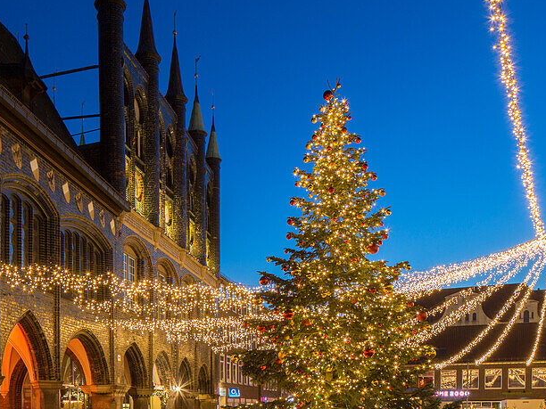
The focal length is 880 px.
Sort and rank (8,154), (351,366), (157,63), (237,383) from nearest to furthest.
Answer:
(351,366) < (8,154) < (157,63) < (237,383)

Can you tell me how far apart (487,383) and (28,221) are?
46.7 m

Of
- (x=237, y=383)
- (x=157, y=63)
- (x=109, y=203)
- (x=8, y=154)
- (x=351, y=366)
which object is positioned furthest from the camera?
(x=237, y=383)

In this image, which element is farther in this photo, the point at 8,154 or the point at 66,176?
the point at 66,176

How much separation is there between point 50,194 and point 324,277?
10.9 meters

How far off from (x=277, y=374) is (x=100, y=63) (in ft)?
62.0

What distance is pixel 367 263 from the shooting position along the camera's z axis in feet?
59.4

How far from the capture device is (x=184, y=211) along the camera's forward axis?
4367 centimetres

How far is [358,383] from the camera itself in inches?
686

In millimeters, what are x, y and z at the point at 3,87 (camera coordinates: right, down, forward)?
(-6784, -2942, 21741)

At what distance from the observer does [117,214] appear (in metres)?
32.6

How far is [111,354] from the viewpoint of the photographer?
31.2 meters

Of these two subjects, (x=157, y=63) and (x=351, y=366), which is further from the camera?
(x=157, y=63)

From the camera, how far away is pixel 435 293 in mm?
72474

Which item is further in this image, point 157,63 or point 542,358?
point 542,358

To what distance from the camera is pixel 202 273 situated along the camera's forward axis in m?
47.8

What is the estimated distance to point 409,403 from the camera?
17.3 m

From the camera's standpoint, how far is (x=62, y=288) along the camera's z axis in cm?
2638

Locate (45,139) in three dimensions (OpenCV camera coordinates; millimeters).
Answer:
(-6454, -1853, 24657)

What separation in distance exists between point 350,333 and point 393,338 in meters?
0.86

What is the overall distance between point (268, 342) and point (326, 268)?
7.32 ft

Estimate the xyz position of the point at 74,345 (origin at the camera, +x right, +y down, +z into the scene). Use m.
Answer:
(-6.87, 4.89, 30.07)

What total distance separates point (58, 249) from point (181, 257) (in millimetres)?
16955
